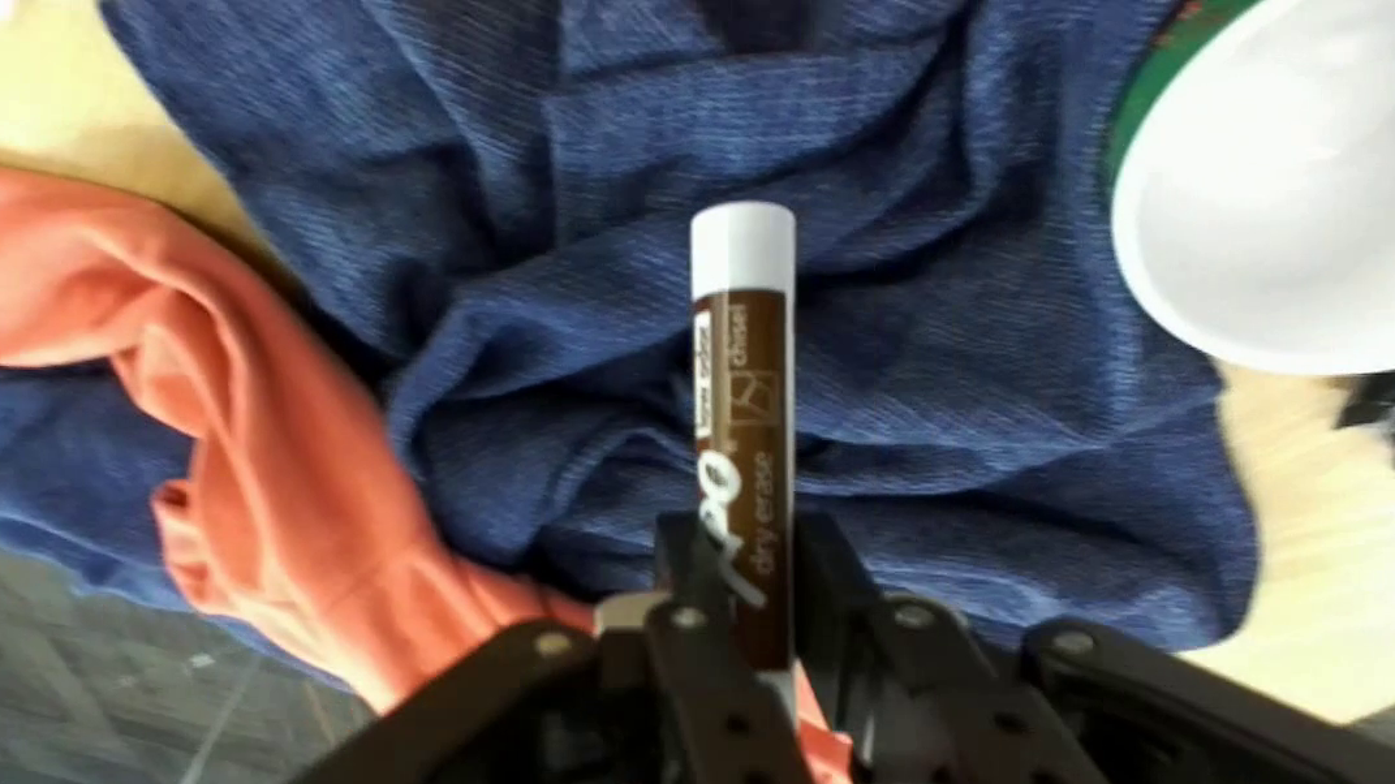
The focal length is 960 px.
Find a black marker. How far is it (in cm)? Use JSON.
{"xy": [750, 403], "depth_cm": 15.1}
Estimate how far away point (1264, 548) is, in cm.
43.2
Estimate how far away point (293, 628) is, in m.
0.443
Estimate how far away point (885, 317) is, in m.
0.344
